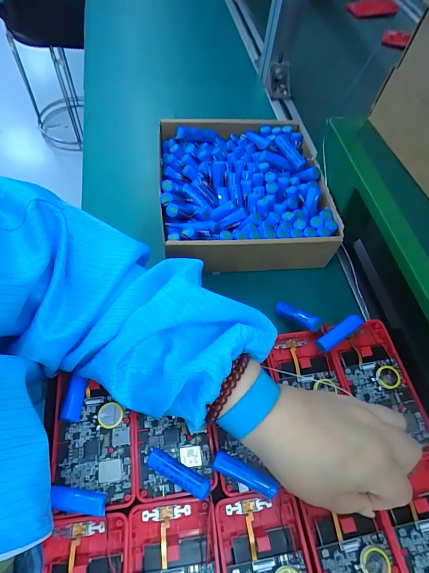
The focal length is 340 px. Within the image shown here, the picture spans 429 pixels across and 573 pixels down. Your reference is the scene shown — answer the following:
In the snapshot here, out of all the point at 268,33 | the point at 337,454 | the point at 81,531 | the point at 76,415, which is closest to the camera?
the point at 337,454

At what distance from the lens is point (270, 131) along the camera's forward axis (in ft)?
1.467

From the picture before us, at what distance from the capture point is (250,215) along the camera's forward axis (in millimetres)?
375

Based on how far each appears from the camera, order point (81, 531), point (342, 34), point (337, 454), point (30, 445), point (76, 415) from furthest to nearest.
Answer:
point (342, 34)
point (76, 415)
point (81, 531)
point (337, 454)
point (30, 445)

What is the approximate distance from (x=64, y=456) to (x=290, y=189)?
347 millimetres

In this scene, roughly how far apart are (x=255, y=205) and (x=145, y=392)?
0.238m

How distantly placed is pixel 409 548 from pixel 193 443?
0.176 meters

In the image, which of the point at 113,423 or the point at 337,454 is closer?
the point at 337,454

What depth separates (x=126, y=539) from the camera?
242 millimetres

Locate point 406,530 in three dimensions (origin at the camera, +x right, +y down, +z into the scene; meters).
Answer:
(0.144, 0.183, 0.256)

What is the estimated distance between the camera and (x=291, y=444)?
22.4 centimetres

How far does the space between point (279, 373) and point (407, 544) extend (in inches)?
5.92

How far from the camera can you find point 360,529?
0.258 metres

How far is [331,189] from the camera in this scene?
38.4 centimetres

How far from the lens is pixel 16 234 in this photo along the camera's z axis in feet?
0.754

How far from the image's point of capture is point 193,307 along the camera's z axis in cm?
23.3

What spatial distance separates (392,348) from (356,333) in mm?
35

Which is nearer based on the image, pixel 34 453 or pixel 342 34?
pixel 34 453

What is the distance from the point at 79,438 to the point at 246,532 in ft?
0.480

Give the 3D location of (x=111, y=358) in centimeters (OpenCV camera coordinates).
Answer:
(-7.0, 4.9, 23.1)

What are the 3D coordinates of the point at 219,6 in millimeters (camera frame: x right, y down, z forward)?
(9, -482, 586)

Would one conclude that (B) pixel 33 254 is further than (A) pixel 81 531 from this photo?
No

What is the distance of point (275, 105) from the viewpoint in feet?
1.919
